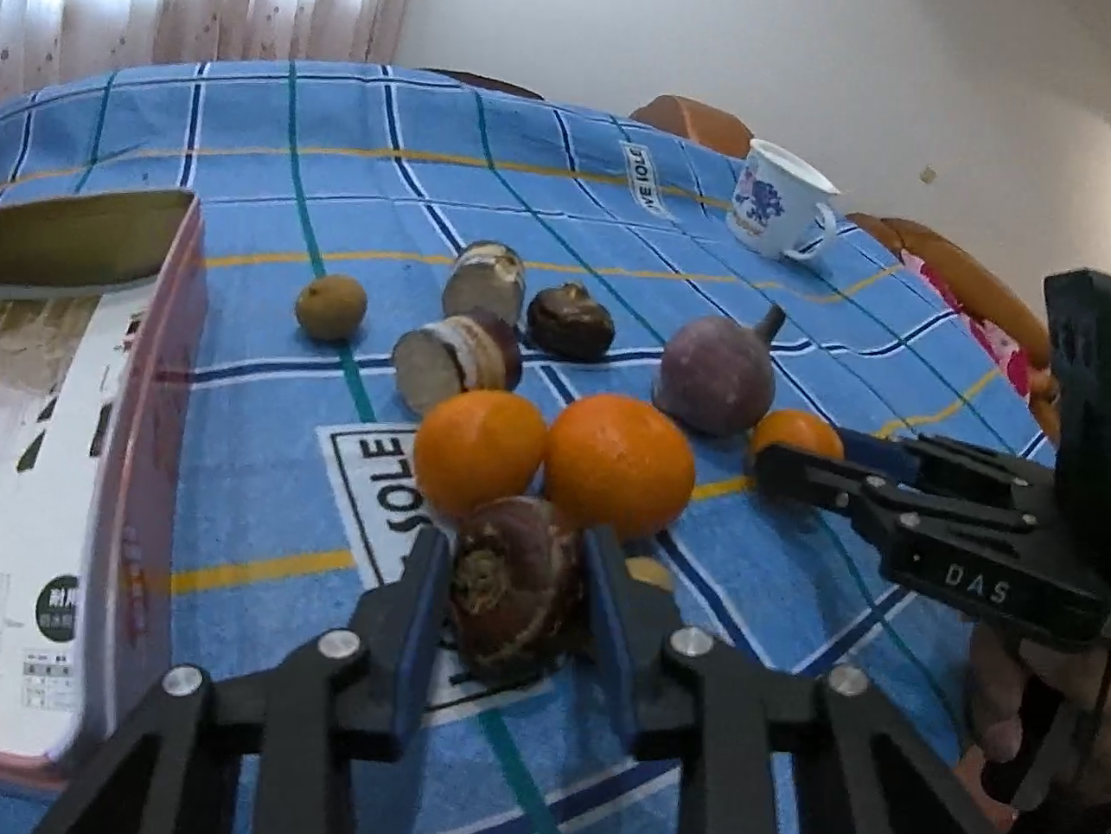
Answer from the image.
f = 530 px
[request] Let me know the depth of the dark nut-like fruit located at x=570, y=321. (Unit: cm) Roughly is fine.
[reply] 22cm
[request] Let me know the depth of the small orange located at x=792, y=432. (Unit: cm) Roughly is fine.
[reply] 19cm
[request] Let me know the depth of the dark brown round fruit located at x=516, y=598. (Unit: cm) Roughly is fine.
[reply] 11cm
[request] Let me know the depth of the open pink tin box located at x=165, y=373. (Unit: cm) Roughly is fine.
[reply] 12cm
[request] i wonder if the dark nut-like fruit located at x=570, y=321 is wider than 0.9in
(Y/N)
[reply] Y
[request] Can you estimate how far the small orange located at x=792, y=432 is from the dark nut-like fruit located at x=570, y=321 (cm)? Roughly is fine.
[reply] 10cm
